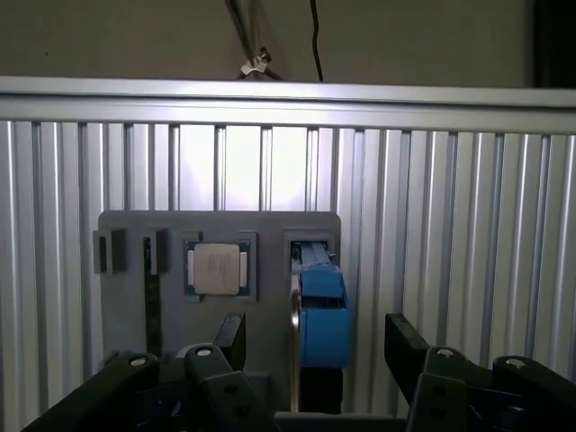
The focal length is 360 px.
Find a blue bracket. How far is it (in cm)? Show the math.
Pixel: (325, 315)
Opposite edges: (301, 306), (347, 304)
Size in pixels = √((347 − 301)² + (306 − 304)²) = 46 px
Physical size ≈ 2.0 cm
Distance from the camera = focal length × physical size ÷ size in pixels = 360 × 2.0 ÷ 46 = 15.7 cm
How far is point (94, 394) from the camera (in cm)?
8.3
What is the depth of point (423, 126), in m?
0.300
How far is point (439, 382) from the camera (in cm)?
8.4
